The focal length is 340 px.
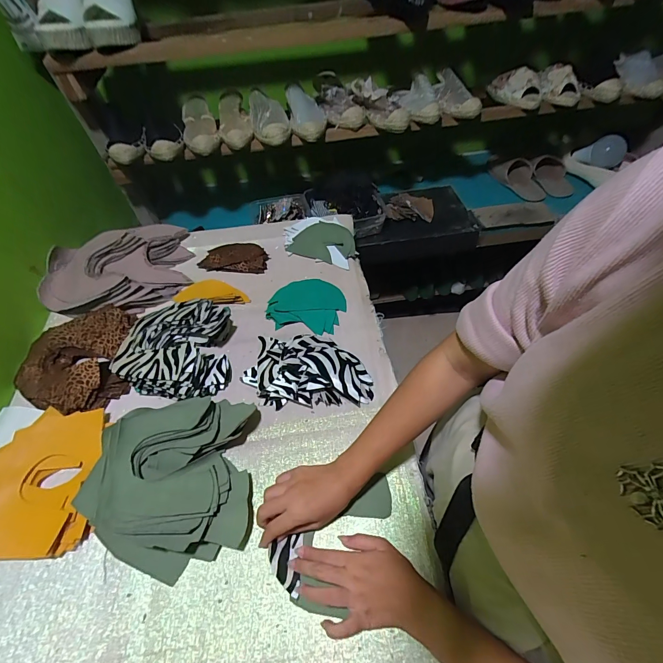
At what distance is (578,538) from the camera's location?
19.5 centimetres

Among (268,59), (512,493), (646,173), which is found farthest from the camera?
(268,59)

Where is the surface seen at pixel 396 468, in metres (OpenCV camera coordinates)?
(0.089, 0.188, 0.470)

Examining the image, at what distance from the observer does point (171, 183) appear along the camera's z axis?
1106mm

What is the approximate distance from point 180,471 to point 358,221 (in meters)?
0.692

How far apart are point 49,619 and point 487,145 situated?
1.534m

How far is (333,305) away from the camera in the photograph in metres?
0.638

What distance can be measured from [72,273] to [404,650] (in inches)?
31.38

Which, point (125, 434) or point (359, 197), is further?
point (359, 197)

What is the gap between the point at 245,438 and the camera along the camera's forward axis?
1.661 feet

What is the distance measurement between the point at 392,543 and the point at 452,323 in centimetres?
120.4

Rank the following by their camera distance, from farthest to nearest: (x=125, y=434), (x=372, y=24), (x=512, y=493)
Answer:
(x=372, y=24)
(x=125, y=434)
(x=512, y=493)

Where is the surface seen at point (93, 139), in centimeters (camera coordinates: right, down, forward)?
(-56.2, -45.4, 81.0)

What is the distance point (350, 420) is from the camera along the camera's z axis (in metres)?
0.519

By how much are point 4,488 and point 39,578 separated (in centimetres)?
12.7

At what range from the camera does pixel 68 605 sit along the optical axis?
40.0 centimetres

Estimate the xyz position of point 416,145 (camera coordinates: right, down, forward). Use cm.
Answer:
(28.2, -61.5, 112.8)

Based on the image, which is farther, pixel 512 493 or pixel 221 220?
pixel 221 220

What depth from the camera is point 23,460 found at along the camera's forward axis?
0.474 metres

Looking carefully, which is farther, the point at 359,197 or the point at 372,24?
the point at 359,197

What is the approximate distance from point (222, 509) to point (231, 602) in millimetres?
98

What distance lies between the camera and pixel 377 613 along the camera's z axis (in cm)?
35.5

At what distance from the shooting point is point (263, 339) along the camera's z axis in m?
0.590
